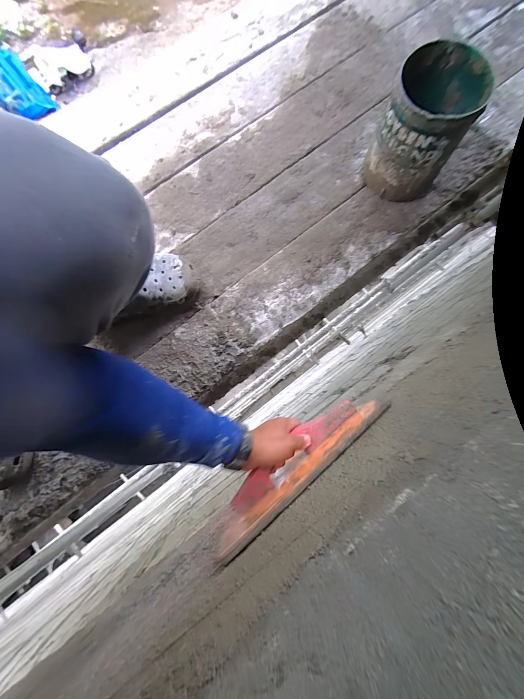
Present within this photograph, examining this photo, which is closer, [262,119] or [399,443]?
[399,443]

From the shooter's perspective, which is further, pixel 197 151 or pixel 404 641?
pixel 197 151

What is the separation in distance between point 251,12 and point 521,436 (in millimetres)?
1191

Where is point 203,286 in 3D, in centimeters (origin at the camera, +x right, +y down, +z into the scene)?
(-13.3, -14.4, 65.8)

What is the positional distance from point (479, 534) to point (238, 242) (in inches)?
25.62

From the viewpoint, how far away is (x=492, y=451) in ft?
0.737

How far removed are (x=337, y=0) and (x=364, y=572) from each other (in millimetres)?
1327

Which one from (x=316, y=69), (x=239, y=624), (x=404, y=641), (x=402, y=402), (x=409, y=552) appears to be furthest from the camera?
(x=316, y=69)

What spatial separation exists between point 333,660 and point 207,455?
25.5 centimetres

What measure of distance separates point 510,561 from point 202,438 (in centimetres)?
30.3

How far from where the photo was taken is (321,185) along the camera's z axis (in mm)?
705

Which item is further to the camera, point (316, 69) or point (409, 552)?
point (316, 69)

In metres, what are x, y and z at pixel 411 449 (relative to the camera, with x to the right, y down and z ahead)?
(0.161, 0.108, 0.309)

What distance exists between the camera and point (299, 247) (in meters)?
0.672

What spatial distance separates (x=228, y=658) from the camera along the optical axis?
0.734ft

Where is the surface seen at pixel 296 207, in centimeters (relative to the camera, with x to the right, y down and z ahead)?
(8.3, -34.4, 69.5)

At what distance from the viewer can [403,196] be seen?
26.13 inches

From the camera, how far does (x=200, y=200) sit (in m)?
0.695

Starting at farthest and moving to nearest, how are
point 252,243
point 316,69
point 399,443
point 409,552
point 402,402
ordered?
point 316,69 → point 252,243 → point 402,402 → point 399,443 → point 409,552

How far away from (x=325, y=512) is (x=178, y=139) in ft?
2.774

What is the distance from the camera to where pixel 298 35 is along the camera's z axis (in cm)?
80.6

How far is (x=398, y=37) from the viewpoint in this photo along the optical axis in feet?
2.643

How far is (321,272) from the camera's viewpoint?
2.140 ft
